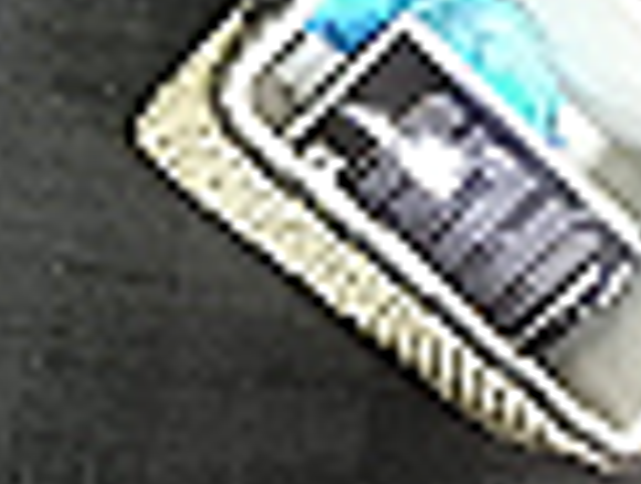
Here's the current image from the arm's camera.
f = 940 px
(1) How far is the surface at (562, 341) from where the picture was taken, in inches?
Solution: 29.5 in
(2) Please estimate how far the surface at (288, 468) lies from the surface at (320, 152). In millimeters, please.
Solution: 242 mm
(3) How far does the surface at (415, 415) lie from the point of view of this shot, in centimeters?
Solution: 75.4 cm
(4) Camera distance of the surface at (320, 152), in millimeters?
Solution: 635 mm
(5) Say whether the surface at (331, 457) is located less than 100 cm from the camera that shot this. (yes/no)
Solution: Yes
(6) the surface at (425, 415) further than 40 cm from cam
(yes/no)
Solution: Yes
